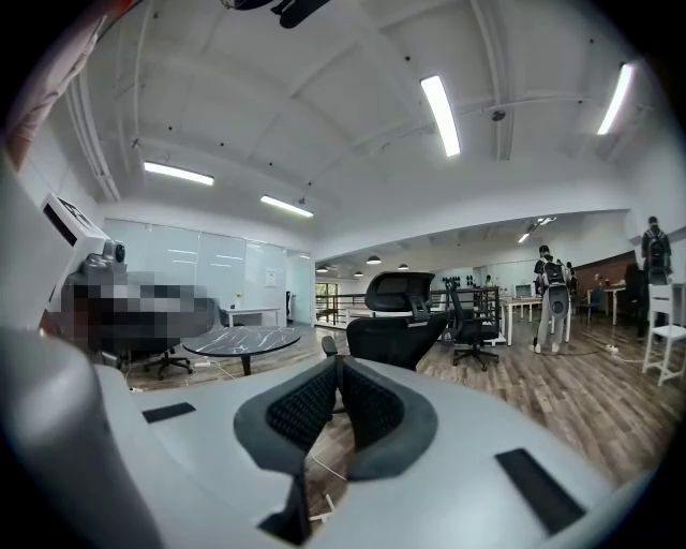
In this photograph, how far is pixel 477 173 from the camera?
229.4 centimetres

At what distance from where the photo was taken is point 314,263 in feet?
16.297

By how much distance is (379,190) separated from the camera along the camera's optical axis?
12.005 ft

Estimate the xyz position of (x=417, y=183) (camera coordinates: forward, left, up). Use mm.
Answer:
(3086, -1624, 2075)

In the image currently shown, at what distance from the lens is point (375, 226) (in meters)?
3.717

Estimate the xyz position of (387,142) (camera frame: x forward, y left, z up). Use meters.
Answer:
(2.403, -0.805, 2.501)

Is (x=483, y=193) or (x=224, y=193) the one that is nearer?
(x=483, y=193)

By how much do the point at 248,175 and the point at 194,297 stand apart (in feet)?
8.905

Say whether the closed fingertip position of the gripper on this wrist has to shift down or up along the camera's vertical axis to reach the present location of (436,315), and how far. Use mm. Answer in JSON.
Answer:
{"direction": "down", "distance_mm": 110}

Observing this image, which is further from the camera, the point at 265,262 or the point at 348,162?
the point at 265,262

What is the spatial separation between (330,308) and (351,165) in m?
3.831

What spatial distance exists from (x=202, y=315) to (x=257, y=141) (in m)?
3.468

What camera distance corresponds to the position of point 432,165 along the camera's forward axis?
9.252 ft

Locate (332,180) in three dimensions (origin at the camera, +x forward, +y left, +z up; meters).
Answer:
(3.493, 0.258, 2.313)

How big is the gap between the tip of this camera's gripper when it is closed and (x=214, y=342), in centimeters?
101.7

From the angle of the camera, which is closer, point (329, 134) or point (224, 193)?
point (329, 134)

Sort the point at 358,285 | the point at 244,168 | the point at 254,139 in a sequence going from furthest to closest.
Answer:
the point at 358,285
the point at 244,168
the point at 254,139

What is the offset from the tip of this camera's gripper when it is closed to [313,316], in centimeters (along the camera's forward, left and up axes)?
(468.0, 90.8, -112.7)

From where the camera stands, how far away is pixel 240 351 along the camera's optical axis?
26.28 inches

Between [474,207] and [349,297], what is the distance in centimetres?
354.6

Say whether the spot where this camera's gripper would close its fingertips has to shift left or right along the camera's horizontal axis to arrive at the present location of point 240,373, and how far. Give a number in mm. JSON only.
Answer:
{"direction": "left", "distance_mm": 1271}

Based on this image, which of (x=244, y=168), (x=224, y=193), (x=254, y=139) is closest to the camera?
(x=254, y=139)

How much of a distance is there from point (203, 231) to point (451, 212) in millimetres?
5063

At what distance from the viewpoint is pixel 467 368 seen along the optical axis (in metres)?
1.546

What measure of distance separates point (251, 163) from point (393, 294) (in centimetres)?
363.7

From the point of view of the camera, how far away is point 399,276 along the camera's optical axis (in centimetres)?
62.3

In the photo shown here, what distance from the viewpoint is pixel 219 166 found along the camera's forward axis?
2.326m
